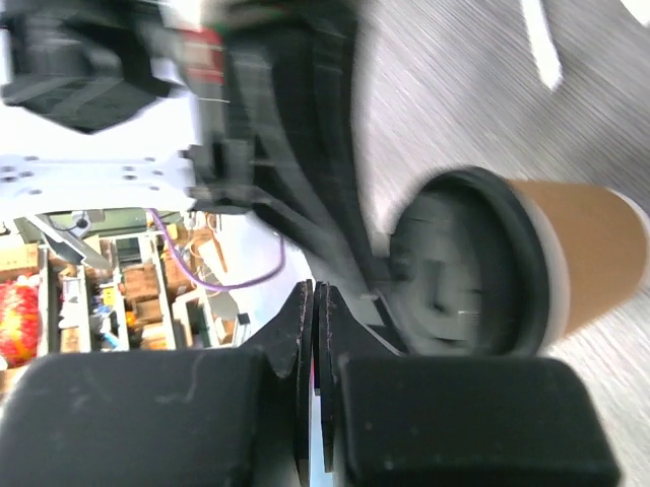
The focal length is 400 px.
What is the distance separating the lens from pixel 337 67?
0.483ft

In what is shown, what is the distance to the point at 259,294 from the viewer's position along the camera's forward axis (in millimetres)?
812

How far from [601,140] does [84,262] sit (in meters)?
0.850

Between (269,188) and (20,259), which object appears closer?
(269,188)

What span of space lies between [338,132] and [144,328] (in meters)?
3.821

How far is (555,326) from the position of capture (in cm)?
13.1

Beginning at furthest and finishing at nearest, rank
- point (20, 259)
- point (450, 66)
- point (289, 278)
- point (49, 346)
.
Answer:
point (20, 259) → point (49, 346) → point (289, 278) → point (450, 66)

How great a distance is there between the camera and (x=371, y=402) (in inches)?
1.28

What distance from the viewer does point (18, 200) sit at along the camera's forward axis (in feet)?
1.243

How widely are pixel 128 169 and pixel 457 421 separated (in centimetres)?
47.1

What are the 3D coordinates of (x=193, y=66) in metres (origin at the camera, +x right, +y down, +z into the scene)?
(-0.047, -0.063, 0.141)

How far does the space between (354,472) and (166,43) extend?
21.5cm

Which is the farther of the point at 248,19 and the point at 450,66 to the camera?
the point at 450,66

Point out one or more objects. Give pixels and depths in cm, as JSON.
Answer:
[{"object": "lid", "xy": [467, 269], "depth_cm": 13.9}]

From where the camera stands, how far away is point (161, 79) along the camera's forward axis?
22.7 cm

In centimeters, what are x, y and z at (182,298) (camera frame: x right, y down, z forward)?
(-135.6, 52.4, 373.1)

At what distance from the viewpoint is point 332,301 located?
118 millimetres

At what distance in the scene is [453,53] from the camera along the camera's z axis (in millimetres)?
270
